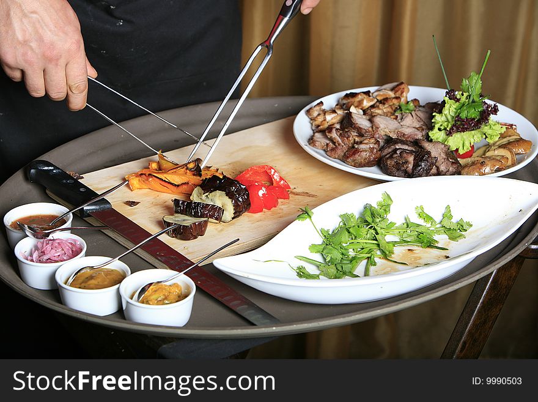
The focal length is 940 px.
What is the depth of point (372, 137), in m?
1.350
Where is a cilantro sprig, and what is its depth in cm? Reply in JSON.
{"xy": [373, 238], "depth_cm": 114.7}
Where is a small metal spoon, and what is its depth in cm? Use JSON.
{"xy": [120, 255], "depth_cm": 104.0}
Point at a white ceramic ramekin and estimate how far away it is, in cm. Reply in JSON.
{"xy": [158, 311], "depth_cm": 98.6}
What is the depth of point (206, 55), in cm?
162.2
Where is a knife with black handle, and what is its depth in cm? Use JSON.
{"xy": [139, 234], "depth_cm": 114.7}
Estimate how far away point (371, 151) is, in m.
1.318
